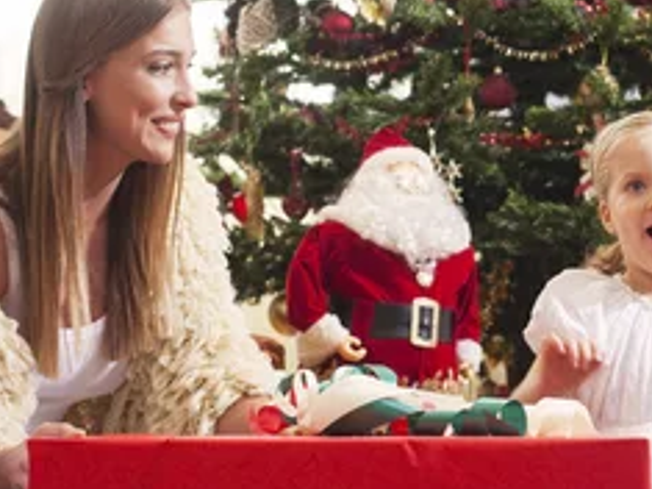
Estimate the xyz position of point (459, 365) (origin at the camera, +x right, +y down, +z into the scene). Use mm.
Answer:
(252, 228, 3744)

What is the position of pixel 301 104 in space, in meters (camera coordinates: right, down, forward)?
(-0.05, -0.29, 4.04)

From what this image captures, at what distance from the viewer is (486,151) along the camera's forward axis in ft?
12.7

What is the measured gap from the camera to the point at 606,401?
2.63 m

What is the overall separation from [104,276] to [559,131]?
1.61 metres

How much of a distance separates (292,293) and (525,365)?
62 centimetres

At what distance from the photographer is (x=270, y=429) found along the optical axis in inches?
88.2

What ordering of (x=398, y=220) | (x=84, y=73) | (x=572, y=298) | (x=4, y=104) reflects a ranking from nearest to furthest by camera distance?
(x=84, y=73) < (x=572, y=298) < (x=398, y=220) < (x=4, y=104)

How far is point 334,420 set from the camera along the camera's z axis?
208cm

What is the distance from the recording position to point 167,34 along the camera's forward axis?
226cm

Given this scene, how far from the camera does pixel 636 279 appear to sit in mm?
2709

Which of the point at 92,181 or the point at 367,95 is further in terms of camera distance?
the point at 367,95

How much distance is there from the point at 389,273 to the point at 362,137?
318mm

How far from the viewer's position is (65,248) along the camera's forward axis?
7.37 ft

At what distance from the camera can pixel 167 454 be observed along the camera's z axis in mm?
1886

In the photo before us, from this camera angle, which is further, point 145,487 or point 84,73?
point 84,73

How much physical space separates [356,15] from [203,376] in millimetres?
1863

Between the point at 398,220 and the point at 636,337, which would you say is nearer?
the point at 636,337

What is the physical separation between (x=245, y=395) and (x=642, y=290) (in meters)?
0.64

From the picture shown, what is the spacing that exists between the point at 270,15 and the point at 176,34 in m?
1.79

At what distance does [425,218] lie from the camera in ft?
12.0

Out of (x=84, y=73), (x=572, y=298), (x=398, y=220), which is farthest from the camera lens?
(x=398, y=220)

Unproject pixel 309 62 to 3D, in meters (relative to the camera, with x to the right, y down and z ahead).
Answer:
(-0.03, -0.37, 4.01)
